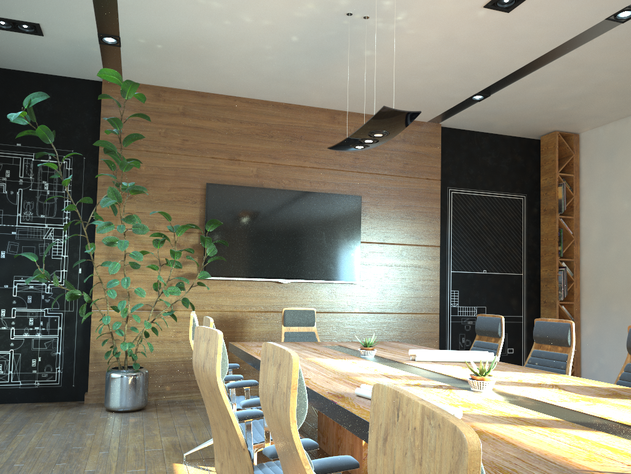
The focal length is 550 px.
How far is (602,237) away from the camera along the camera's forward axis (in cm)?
755

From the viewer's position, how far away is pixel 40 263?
6135 mm

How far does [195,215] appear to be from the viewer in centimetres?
660

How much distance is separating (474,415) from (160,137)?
5371mm

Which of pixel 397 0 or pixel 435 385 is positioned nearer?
pixel 435 385

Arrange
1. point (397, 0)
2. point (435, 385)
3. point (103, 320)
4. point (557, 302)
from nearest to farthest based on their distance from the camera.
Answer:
point (435, 385)
point (397, 0)
point (103, 320)
point (557, 302)

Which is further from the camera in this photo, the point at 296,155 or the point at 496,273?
the point at 496,273

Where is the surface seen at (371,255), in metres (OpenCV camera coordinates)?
(0.74, -0.09, 7.29)

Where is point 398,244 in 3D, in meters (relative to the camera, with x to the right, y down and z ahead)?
(1.14, -0.24, 7.43)

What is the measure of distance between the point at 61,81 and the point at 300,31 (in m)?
3.04

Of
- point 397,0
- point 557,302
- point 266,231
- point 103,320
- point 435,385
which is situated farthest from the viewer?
point 557,302

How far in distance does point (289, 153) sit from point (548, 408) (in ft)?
17.0

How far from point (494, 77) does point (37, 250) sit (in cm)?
545

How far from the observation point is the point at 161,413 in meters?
5.69

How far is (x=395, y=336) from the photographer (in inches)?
289

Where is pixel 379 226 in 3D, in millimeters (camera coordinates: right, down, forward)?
(859, -477, 7349)

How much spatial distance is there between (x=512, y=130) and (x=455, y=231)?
5.62 feet

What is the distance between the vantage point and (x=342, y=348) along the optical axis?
4.93 m

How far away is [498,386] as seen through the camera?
9.79ft

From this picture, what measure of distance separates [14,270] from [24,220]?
57cm

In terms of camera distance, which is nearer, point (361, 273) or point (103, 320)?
point (103, 320)

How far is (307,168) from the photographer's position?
7071mm

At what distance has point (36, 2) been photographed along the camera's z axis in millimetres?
4676
